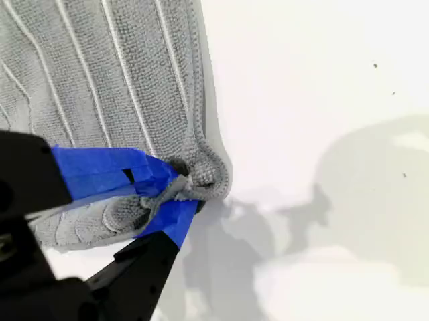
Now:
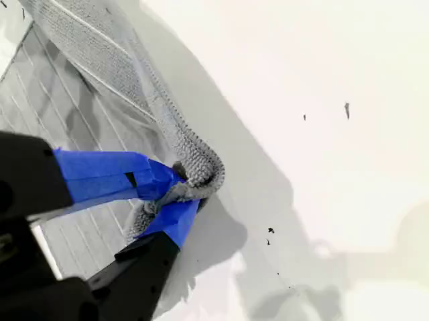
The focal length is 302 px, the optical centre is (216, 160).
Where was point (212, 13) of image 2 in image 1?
out of view
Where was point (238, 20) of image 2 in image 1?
out of view
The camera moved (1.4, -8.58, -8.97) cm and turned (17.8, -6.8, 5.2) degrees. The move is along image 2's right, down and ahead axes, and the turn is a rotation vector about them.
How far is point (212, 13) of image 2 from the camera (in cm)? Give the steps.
In image 1: out of view, so can't triangulate
Depth by eye ≈ 18.5 cm
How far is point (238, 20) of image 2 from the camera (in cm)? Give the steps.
In image 1: out of view, so can't triangulate
Depth by eye ≈ 17.6 cm
